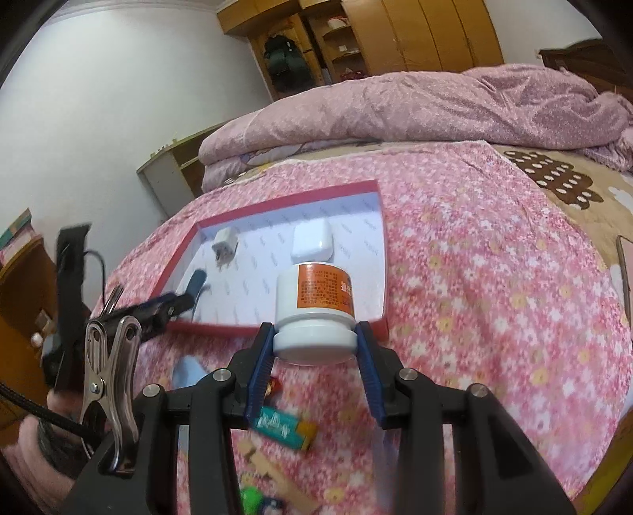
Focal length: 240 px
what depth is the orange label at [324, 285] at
11.2 cm
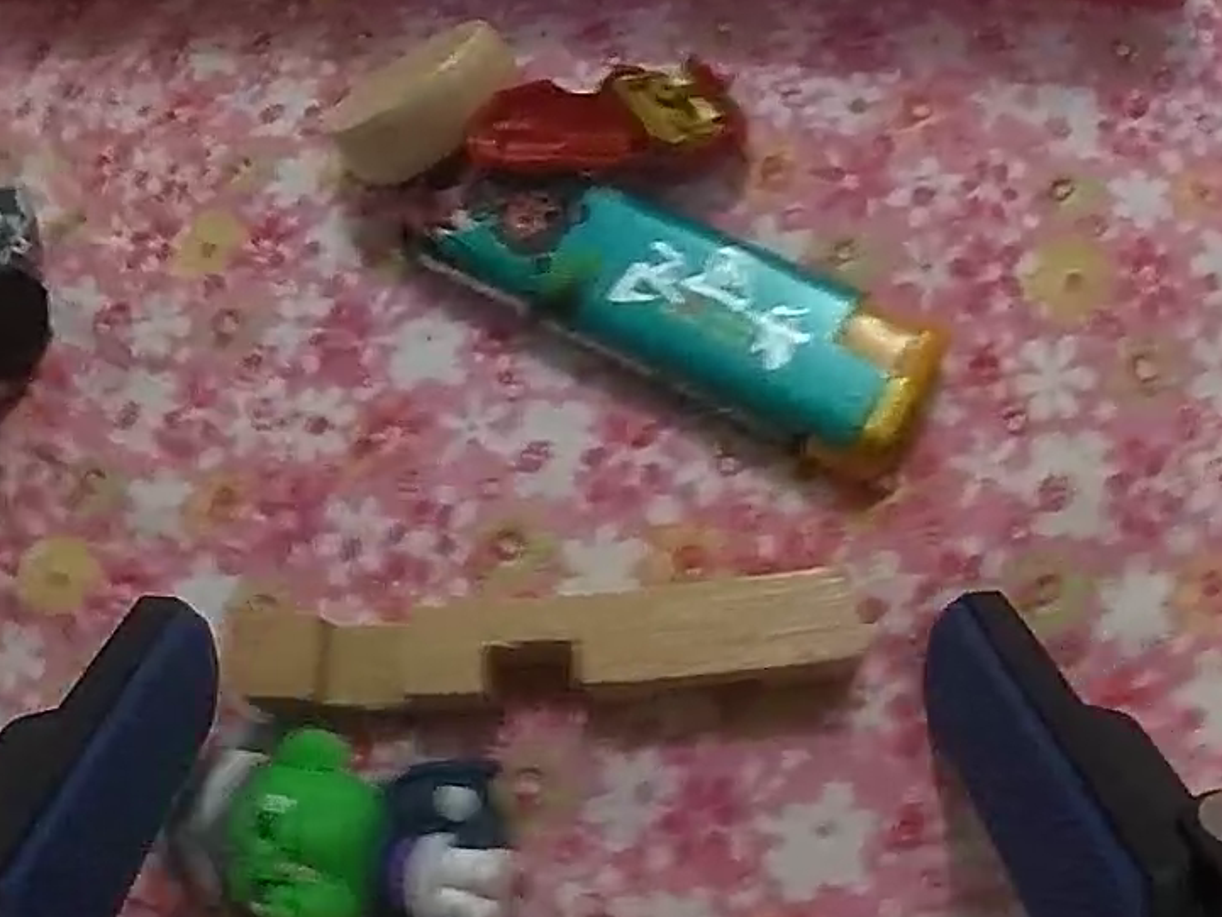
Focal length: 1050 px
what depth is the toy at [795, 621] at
11.4 cm
